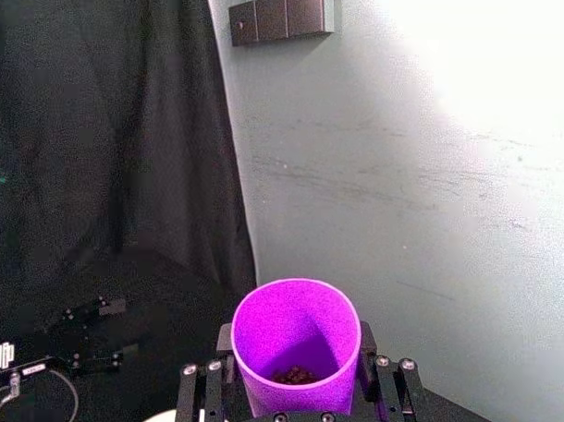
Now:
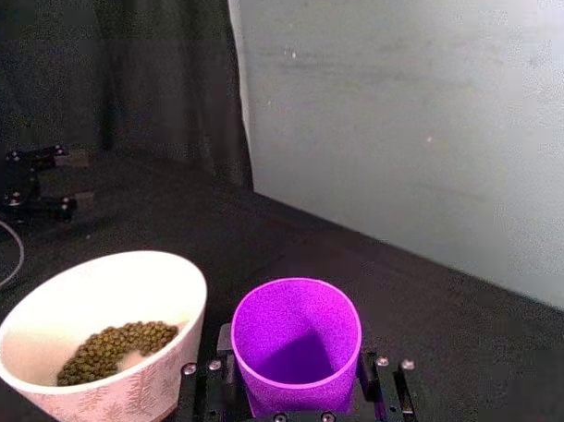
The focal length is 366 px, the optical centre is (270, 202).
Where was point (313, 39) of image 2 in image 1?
[302, 155]
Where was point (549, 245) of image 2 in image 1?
[513, 342]
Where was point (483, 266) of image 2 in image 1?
[460, 356]
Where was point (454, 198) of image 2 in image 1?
[430, 296]
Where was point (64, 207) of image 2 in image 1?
[115, 363]
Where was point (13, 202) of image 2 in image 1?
[75, 365]
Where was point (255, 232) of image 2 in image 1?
hidden
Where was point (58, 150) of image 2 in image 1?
[102, 301]
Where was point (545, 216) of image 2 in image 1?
[507, 318]
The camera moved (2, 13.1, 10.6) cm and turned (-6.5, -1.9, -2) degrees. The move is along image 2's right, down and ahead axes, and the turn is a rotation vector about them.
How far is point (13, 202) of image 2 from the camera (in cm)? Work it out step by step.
Match in image 1: (75, 365)
Lens distortion: small
Without the rotation = (75, 365) rotated by (6.5, 1.9, 2) degrees = (93, 309)
Parallax in y = 309 - 202 = 107 px
Pixels from centre = 309 - 202 = 107 px
Depth = (focal length · move down - pixels from centre · move ahead) / parallax = (366 · 13.1 - 107 · 10.6) / 107 = (4794.6 - 1134.2) / 107 = 3660.4 / 107 = 34.2 cm
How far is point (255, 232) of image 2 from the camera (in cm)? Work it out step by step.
Match in image 1: hidden, so can't triangulate
Estimated depth ≈ 47.0 cm
